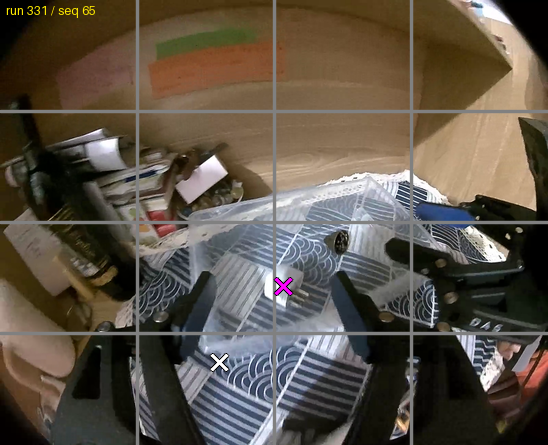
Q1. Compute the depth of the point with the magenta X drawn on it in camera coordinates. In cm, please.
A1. 20.3 cm

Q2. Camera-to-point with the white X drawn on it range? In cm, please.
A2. 17.3 cm

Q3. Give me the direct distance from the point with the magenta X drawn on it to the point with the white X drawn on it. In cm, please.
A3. 10.6 cm

